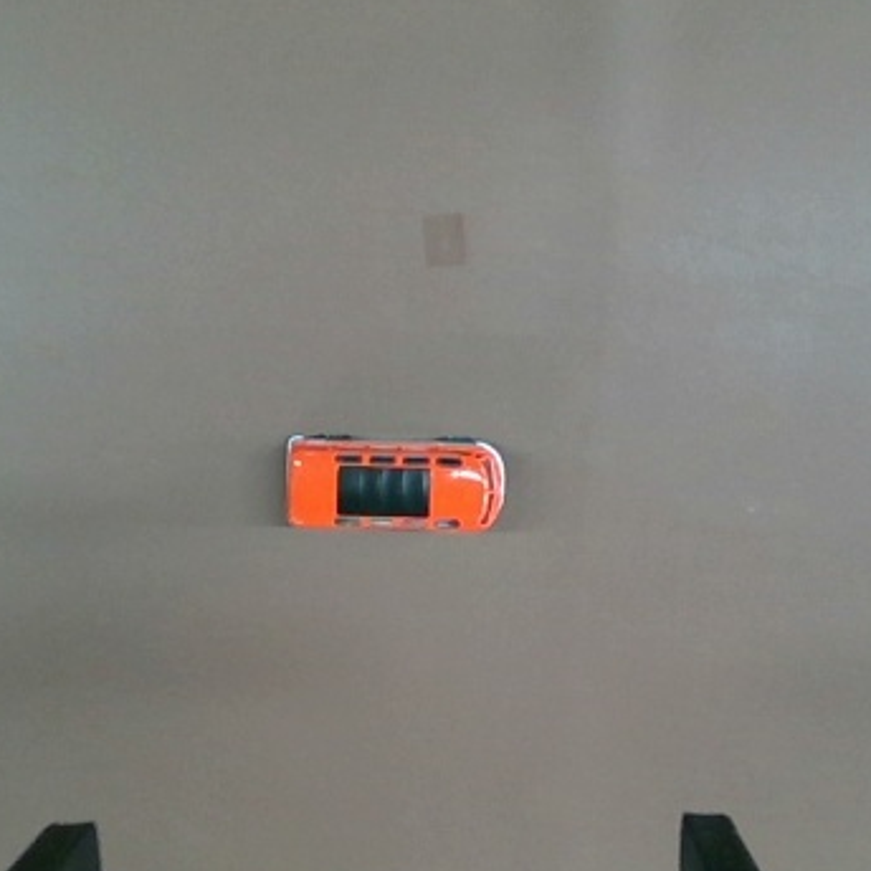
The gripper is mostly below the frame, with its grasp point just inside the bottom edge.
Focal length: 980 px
How far past the fingertips, in the pointing direction, is the bus seen at (393, 484)?
(A) 165.3 cm
(B) 37.7 cm
(C) 78.9 cm
Answer: (B)
The bus seen at (393, 484) — left of the gripper or not?
(A) No
(B) Yes
Answer: (B)
